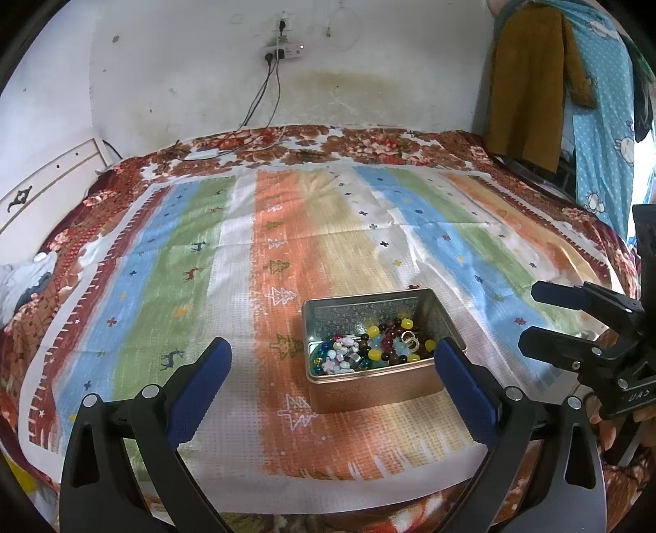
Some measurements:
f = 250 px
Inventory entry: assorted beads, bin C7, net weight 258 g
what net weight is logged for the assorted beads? 258 g
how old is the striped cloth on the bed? Can't tell its age from a photo.
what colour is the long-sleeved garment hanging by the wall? It's brown, with a mustard tint.
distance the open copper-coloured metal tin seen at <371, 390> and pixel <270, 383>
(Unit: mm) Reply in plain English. I'd say 105 mm.
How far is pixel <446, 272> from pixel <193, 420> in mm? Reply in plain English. It comes to 412 mm.
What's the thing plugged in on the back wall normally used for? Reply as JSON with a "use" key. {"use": "supplying mains power to plugged-in devices"}
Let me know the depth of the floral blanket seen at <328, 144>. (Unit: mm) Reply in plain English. Roughly 943 mm from the viewpoint.
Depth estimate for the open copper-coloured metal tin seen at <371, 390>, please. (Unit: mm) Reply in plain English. 196 mm, roughly.
